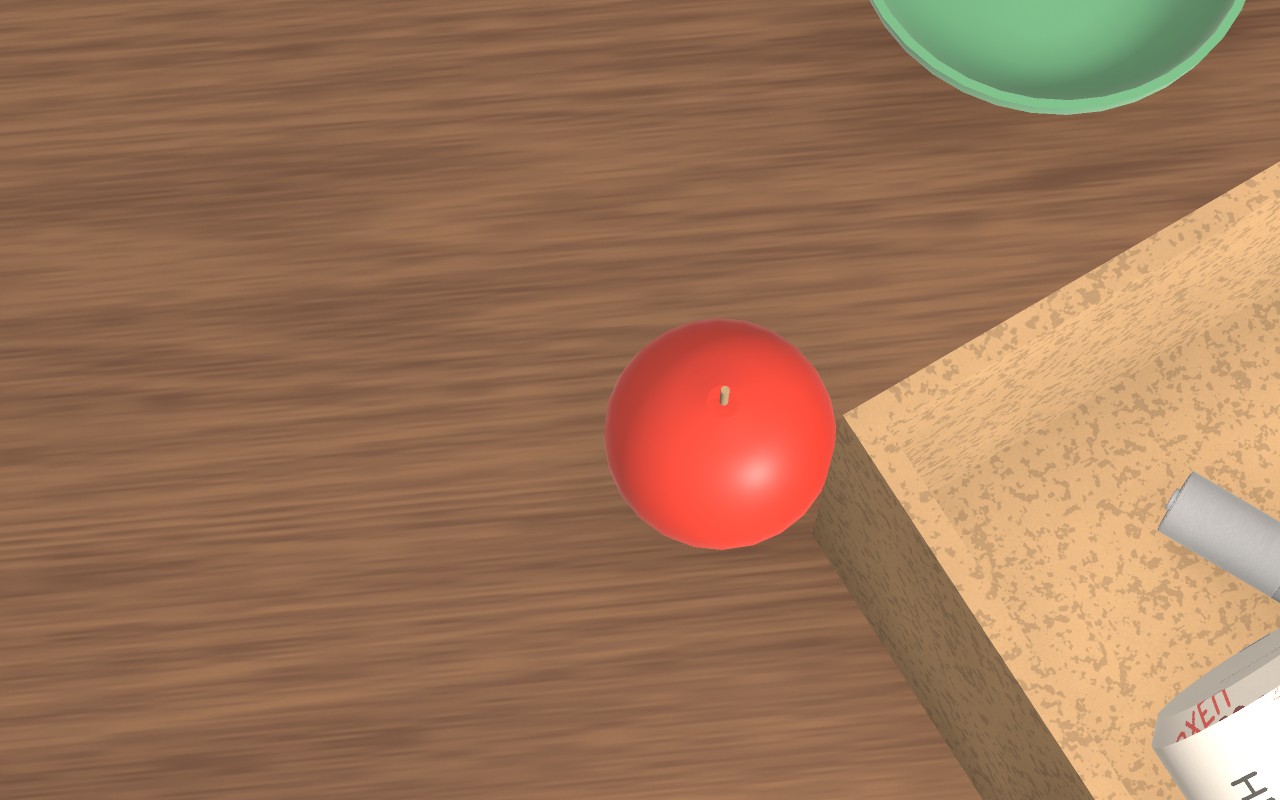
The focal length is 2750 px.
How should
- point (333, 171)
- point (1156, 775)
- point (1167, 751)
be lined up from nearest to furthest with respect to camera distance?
point (1167, 751)
point (1156, 775)
point (333, 171)

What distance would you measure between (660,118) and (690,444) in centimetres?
14.2

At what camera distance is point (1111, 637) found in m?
0.827

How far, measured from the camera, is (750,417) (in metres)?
0.785

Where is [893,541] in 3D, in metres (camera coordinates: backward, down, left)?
(-0.748, 0.039, -0.069)

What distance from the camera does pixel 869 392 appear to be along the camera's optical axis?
85.4 centimetres

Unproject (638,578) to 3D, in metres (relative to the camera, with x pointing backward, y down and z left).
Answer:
(-0.835, 0.054, 0.000)

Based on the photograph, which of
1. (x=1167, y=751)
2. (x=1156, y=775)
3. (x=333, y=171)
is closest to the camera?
(x=1167, y=751)

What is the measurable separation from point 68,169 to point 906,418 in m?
0.301

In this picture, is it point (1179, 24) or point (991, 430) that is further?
point (1179, 24)

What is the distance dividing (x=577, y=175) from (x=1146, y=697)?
0.791 feet

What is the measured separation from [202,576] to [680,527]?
5.89 inches

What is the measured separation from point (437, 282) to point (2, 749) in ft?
0.639

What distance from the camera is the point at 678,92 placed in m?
0.885

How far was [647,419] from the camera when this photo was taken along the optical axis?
2.594 ft

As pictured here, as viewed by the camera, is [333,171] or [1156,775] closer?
[1156,775]

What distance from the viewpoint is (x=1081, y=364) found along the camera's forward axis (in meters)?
0.796

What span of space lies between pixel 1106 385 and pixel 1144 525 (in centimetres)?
4.5

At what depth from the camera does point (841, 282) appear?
865 millimetres

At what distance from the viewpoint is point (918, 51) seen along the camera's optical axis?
2.793ft

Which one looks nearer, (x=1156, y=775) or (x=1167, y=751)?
(x=1167, y=751)

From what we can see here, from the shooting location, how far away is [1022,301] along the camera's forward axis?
864mm

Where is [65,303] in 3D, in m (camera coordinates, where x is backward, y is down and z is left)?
(-0.861, -0.030, 0.180)
